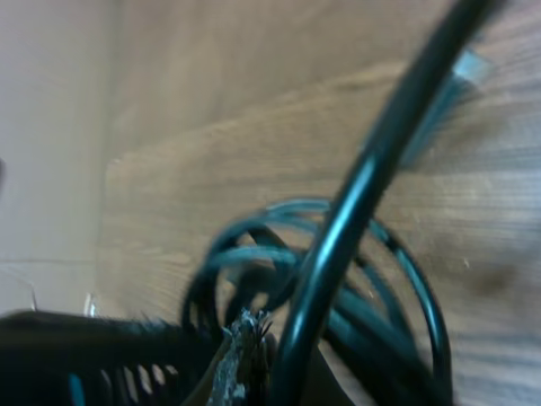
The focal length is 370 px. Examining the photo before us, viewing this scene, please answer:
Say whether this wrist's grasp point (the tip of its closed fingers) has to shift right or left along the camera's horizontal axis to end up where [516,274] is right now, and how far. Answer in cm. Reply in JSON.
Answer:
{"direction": "right", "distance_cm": 12.2}

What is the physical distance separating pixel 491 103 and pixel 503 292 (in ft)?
0.33

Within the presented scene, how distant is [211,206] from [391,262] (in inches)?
9.71

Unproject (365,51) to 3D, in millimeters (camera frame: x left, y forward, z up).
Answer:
(-71, 268, 112)

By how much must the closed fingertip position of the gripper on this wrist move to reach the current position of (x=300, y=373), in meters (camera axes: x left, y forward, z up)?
(-0.003, -0.033, 0.005)

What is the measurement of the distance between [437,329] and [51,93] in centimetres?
86.6

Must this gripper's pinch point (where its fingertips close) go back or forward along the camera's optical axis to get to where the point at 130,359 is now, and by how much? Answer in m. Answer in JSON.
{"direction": "forward", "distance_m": 0.025}

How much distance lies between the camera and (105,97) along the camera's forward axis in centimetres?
85.1

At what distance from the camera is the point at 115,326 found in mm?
129

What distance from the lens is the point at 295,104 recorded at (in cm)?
32.6

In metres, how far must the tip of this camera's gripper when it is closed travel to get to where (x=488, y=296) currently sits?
0.15

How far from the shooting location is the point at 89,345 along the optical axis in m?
0.11

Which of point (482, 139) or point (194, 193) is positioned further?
point (194, 193)

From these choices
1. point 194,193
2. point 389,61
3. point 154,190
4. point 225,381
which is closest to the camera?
point 225,381

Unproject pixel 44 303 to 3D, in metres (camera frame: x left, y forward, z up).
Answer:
(0.466, 0.765, -0.209)

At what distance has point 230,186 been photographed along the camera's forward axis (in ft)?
1.32

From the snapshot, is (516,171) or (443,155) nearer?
(516,171)

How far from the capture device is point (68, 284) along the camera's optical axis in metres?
0.79

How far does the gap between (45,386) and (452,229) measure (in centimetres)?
20.1

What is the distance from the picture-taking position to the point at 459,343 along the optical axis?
19.8cm

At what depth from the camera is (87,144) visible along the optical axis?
824mm

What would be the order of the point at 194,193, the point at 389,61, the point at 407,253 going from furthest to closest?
1. the point at 194,193
2. the point at 389,61
3. the point at 407,253

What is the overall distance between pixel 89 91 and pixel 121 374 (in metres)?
0.85

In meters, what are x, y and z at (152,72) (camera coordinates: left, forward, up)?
(0.205, 0.644, 0.228)

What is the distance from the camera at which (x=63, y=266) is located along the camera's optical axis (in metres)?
0.79

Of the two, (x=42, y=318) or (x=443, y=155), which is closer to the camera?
(x=42, y=318)

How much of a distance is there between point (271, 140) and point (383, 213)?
147mm
